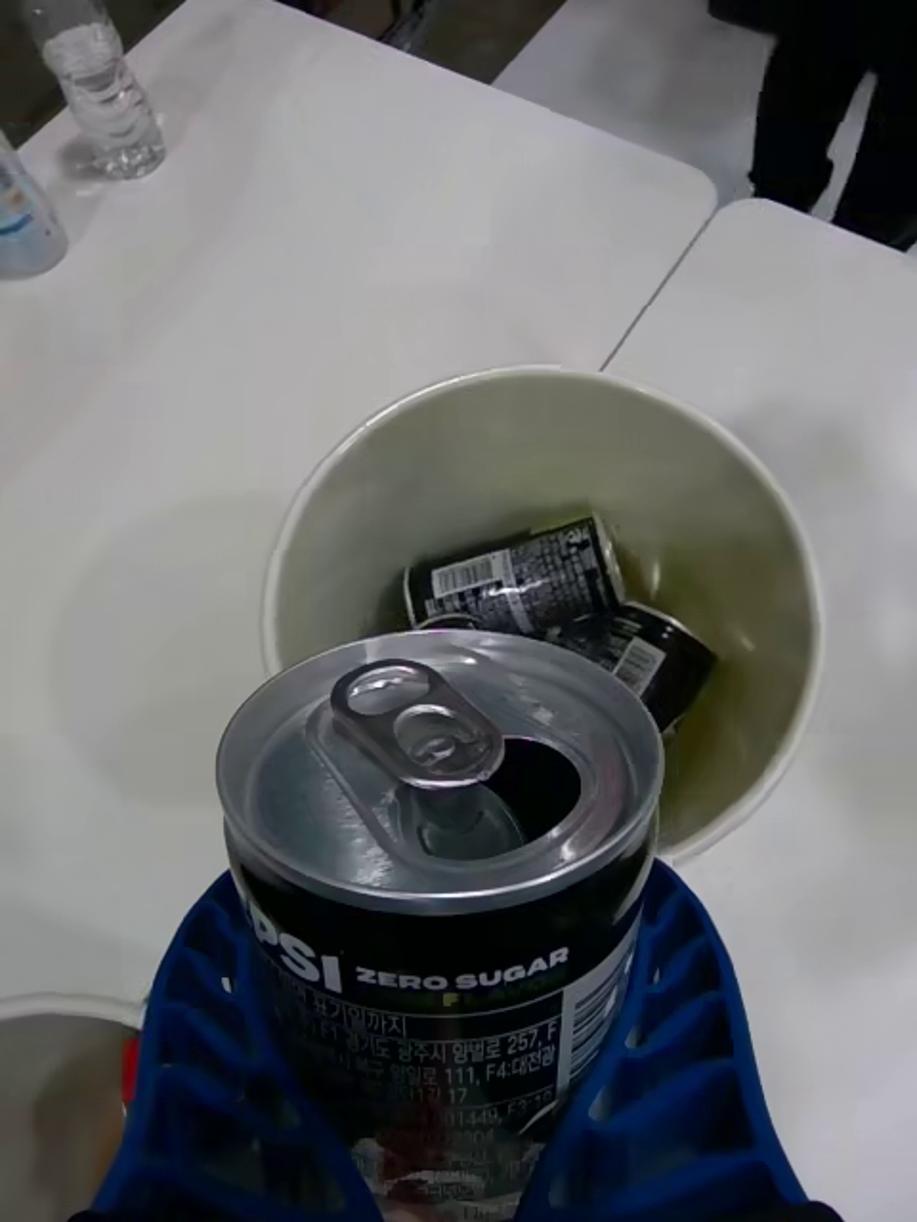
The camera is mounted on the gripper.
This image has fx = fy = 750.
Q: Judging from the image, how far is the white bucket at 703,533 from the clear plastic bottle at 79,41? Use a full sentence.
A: The real-world distance between the white bucket at 703,533 and the clear plastic bottle at 79,41 is approximately 672 millimetres.
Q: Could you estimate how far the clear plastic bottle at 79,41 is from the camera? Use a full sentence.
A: The range from the camera to the clear plastic bottle at 79,41 is 618 millimetres.
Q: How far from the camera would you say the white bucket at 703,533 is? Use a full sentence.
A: The camera's distance to the white bucket at 703,533 comes out to 340 millimetres.
